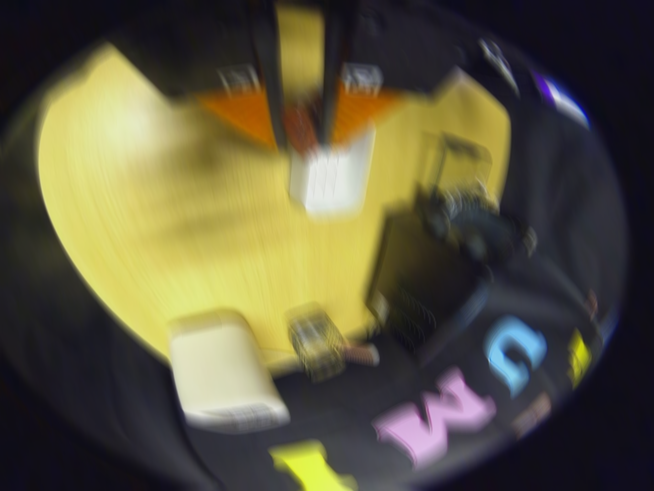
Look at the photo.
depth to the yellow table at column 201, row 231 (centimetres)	20
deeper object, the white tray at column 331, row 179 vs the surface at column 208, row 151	white tray at column 331, row 179
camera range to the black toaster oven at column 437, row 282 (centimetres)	28
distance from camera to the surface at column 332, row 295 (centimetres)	40
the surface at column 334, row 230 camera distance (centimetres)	31
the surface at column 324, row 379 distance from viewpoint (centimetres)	57
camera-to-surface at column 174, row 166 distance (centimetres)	15
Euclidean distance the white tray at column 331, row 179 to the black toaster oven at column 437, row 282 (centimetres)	21
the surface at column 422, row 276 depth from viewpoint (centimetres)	30
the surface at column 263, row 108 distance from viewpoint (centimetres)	8
